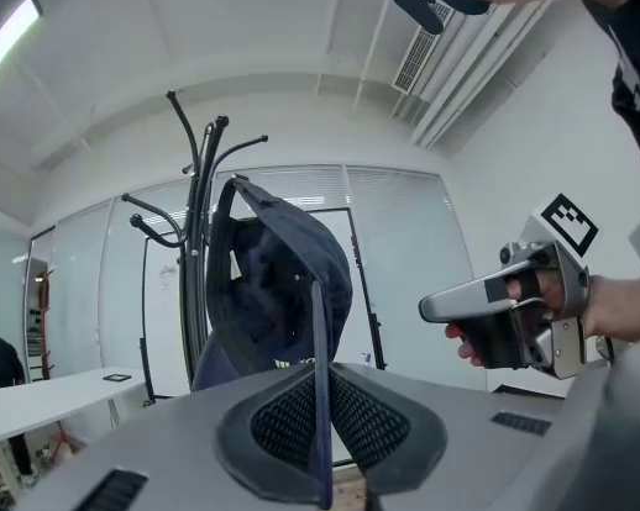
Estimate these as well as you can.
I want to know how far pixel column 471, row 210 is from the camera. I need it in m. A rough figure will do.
Pixel column 471, row 210 has a depth from the camera of 1.6 m.
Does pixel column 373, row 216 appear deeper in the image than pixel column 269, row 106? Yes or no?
no
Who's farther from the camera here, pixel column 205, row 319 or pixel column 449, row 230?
Between pixel column 205, row 319 and pixel column 449, row 230, the greater distance from the camera belongs to pixel column 449, row 230.
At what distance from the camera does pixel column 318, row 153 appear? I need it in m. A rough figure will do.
Seen from the camera, pixel column 318, row 153 lies at a depth of 1.6 m.
